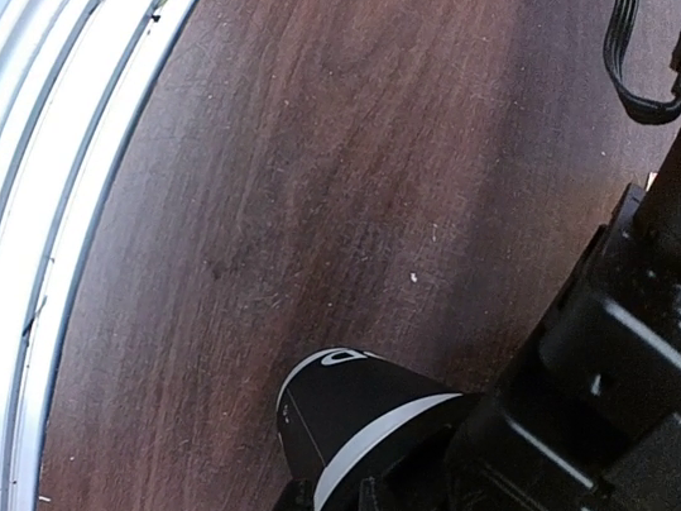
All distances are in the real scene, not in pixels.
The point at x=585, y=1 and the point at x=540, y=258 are 22.5 centimetres apart.
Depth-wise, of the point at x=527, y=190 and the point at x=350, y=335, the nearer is the point at x=350, y=335.
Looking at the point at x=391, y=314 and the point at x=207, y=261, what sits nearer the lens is the point at x=207, y=261.
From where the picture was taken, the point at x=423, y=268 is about 22.5 centimetres away.
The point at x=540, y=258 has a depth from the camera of 25.8 centimetres.
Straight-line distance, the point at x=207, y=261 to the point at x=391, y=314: 9.6 centimetres.
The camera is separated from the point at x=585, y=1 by 27.3 centimetres.
